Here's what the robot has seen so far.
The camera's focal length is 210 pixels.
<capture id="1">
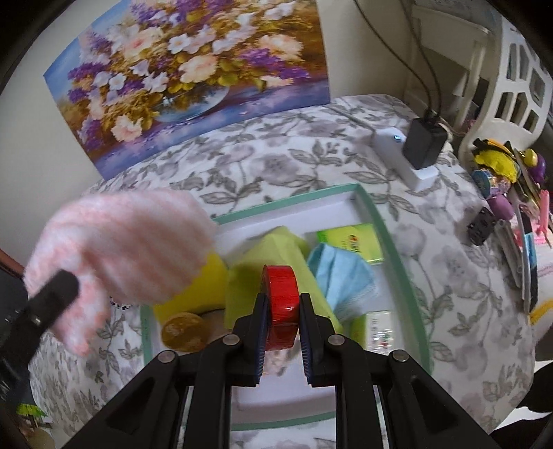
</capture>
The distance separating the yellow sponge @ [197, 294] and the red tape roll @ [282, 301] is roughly 0.130 metres.
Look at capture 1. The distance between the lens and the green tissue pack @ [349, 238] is 0.210 metres.
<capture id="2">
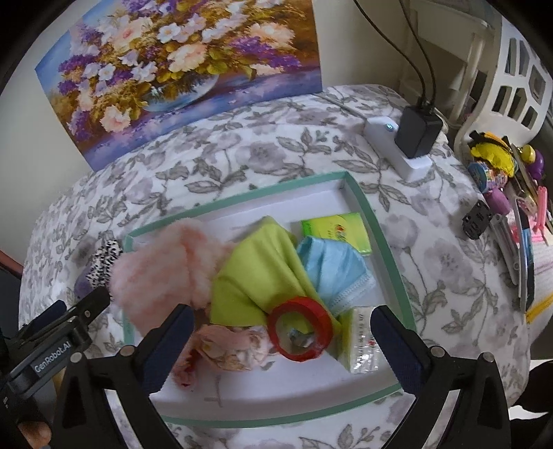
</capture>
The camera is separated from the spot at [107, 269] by 0.217 metres.
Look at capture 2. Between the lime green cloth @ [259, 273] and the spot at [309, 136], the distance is 0.230 metres.
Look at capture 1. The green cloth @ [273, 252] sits 0.186 metres from the camera.
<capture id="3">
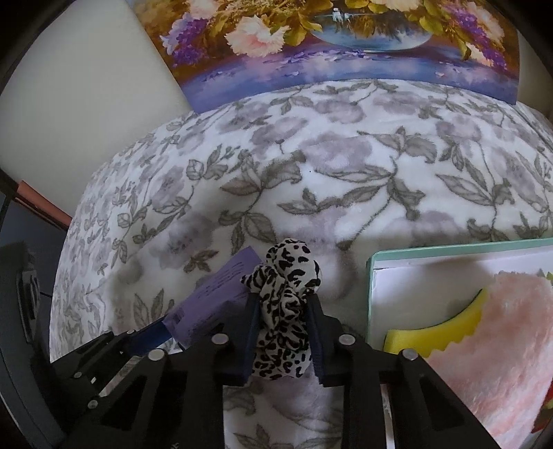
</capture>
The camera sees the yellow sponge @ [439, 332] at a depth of 0.093 metres.
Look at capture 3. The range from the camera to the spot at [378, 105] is 0.187 metres.
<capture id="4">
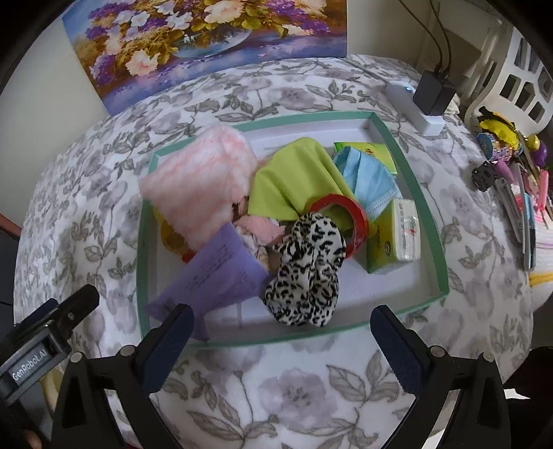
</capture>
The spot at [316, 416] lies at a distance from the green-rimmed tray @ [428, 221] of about 0.217 metres.
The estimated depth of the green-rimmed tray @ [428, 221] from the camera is 0.172 metres.
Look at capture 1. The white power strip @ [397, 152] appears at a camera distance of 0.255 metres.
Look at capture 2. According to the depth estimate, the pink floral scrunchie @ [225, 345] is 0.155 metres from the camera.
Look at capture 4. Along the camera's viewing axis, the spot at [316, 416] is 0.148 metres out.
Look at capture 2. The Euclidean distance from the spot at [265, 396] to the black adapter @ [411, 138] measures 0.331 metres.
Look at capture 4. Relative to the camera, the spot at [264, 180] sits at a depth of 0.174 metres.
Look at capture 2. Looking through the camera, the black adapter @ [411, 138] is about 0.202 metres away.
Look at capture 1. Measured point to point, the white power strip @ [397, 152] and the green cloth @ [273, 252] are 0.236 metres apart.
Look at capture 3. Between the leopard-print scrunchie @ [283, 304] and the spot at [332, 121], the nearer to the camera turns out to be the leopard-print scrunchie @ [283, 304].
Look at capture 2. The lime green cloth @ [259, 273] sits 0.182 metres from the camera.
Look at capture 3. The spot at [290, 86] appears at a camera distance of 0.250 metres.
